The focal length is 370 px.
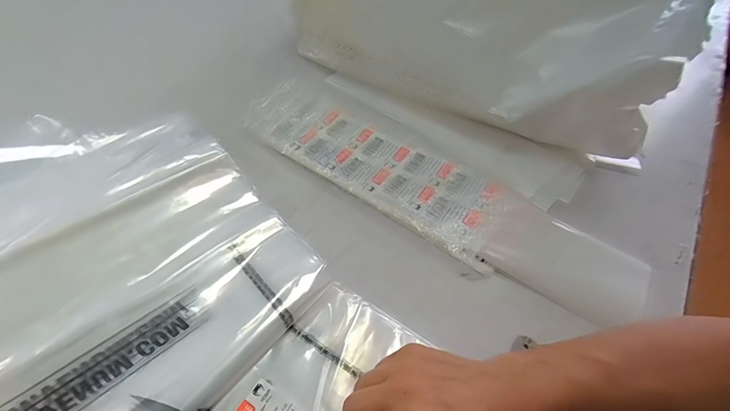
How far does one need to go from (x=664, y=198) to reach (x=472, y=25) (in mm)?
302

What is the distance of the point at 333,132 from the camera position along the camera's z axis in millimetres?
492

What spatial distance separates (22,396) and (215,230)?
19.2 cm

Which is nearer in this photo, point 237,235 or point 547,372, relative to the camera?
point 547,372

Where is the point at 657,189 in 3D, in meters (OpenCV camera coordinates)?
(0.344, -0.019, 0.431)

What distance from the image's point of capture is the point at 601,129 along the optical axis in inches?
16.67

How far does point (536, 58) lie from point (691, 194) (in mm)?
237

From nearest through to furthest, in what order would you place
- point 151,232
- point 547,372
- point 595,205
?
point 547,372 → point 151,232 → point 595,205

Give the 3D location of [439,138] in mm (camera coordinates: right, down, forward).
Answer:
(99, -90, 493)

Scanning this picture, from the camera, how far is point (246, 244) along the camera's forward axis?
376mm

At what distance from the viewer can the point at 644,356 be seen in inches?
10.68

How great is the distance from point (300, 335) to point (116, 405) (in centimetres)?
14.7

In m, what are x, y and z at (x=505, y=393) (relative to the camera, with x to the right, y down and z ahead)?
(0.100, 0.134, 0.261)

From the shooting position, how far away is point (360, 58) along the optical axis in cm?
53.9

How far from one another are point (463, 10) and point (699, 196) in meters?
0.35

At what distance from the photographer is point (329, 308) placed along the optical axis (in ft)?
1.14

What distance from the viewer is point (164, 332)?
322 mm

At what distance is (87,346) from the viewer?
30.8 centimetres

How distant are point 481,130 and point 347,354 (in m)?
0.34

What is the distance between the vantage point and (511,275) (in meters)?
0.38

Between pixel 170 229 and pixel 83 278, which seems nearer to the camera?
pixel 83 278

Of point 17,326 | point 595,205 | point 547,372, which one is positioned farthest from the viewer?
point 595,205

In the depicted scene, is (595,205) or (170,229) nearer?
(170,229)
